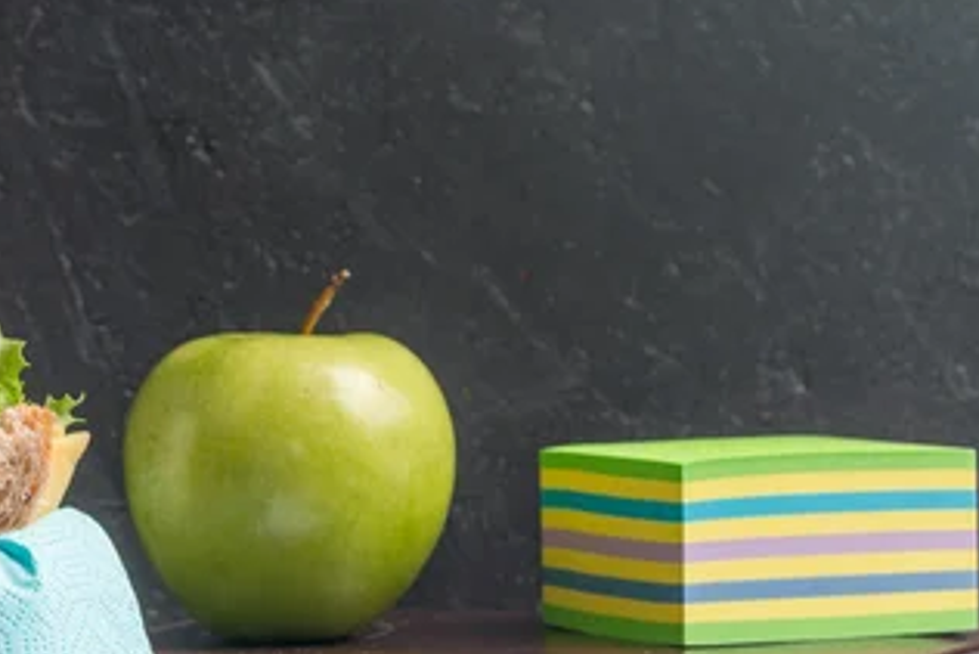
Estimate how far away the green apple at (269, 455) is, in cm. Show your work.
Edge pixels: (343, 269), (343, 636)
True size ≈ 8.9 cm
Apparent size = 636 − 269 = 367 px
Focal length ≈ 4590 px
Distance from the camera = focal length × true size ÷ apparent size = 4590 × 8.9 ÷ 367 = 111.3 cm
